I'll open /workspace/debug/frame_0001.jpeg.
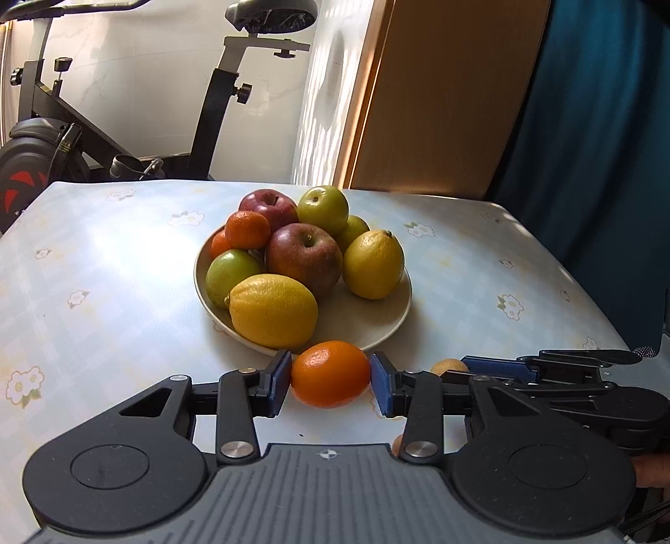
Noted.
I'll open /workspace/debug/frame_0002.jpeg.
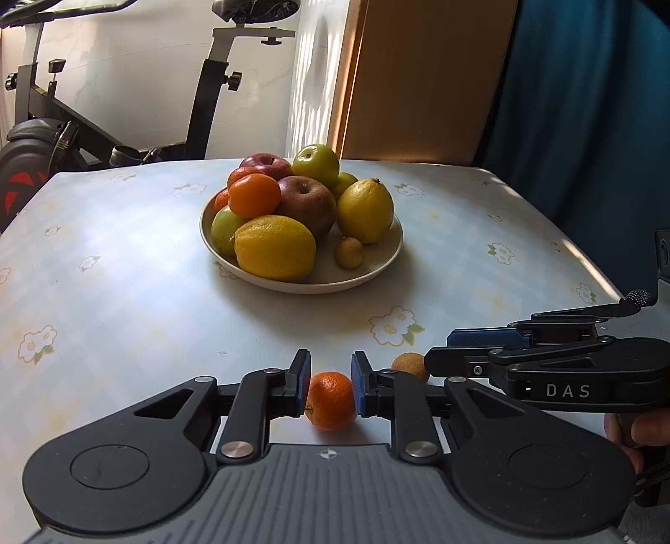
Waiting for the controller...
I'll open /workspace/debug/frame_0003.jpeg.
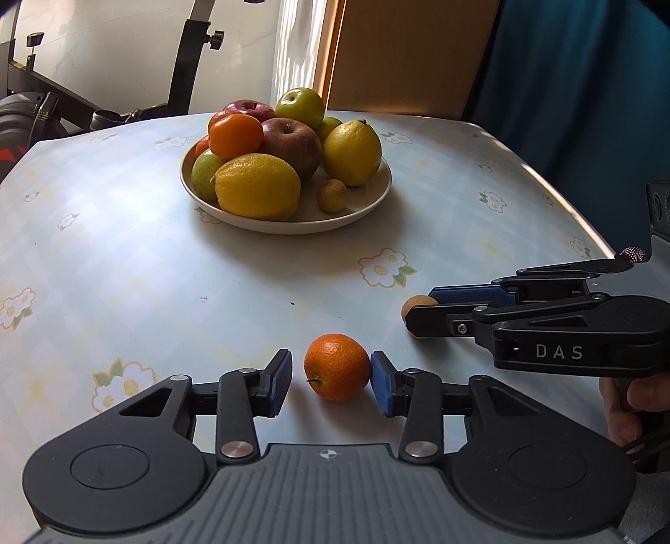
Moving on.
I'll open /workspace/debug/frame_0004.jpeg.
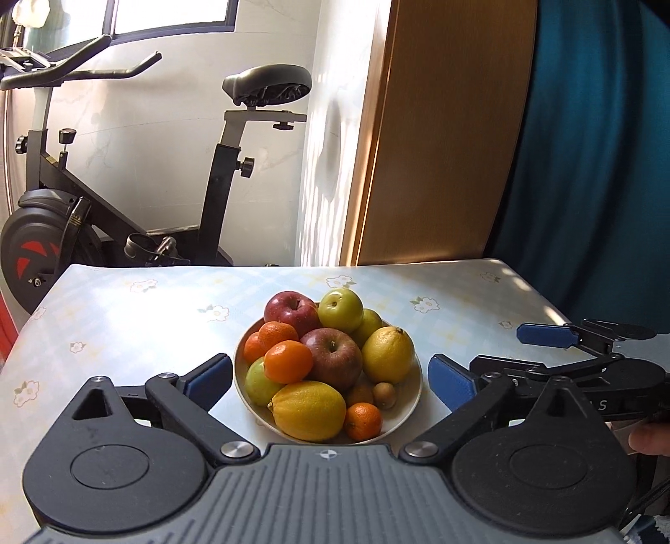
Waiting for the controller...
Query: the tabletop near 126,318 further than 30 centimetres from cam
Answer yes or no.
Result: yes
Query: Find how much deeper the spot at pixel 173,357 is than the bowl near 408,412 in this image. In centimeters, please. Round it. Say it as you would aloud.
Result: five centimetres
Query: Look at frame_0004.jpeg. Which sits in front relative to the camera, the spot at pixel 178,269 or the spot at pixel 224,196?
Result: the spot at pixel 178,269
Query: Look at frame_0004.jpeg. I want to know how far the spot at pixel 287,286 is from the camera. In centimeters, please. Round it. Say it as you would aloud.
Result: forty-six centimetres
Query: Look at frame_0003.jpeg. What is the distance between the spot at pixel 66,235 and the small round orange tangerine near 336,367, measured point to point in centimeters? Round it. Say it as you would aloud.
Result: twenty-seven centimetres
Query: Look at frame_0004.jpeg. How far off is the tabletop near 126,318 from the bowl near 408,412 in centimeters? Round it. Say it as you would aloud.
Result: thirty-six centimetres
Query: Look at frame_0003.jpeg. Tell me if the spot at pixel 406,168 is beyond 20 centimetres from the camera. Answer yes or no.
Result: yes
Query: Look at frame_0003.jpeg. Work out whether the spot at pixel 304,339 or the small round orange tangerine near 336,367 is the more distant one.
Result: the spot at pixel 304,339
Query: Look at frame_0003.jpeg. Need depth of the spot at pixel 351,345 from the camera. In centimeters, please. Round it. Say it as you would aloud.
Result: fourteen centimetres
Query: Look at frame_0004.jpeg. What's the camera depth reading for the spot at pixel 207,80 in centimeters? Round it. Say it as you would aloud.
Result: seventy-eight centimetres
